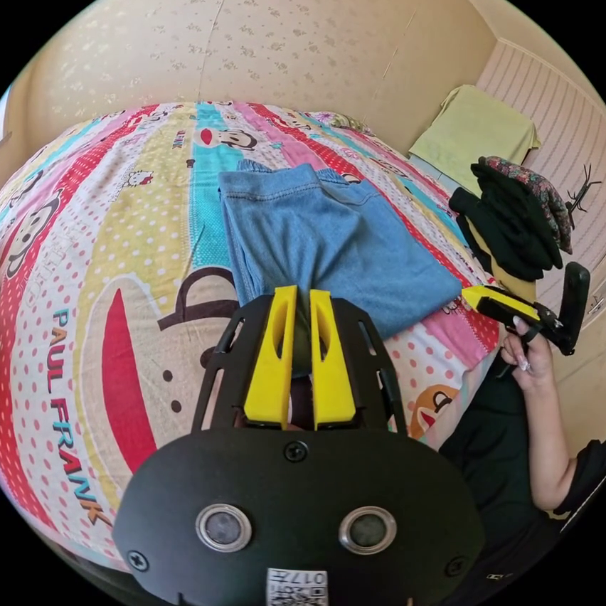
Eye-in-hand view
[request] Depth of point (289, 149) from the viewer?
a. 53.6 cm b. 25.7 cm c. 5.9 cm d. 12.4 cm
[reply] a.
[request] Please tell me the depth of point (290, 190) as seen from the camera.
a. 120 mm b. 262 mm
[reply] b.
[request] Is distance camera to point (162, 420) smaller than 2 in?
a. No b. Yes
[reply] a.
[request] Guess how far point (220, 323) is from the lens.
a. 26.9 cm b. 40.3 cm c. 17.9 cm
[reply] c.
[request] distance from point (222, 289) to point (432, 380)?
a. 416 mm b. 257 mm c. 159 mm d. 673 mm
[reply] b.
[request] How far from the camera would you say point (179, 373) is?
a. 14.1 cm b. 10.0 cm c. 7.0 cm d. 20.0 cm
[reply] a.
